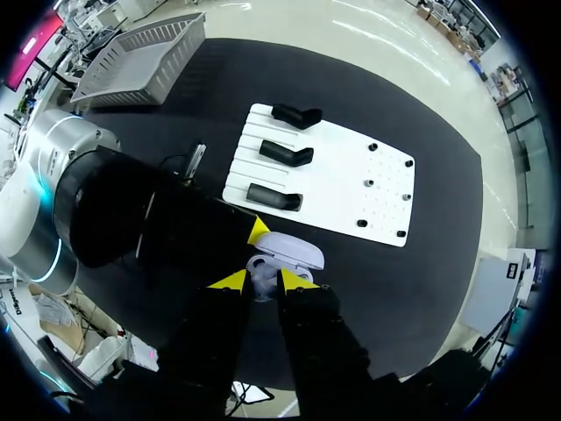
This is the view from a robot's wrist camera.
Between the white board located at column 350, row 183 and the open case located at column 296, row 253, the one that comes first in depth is the open case.
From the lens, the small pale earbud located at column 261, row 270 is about 0.124 metres away.
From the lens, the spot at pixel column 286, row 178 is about 0.248 metres away.
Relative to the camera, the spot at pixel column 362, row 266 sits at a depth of 0.245 metres.
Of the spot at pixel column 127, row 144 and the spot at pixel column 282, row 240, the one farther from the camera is the spot at pixel column 127, row 144.
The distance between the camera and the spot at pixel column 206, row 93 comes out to 0.264 metres.
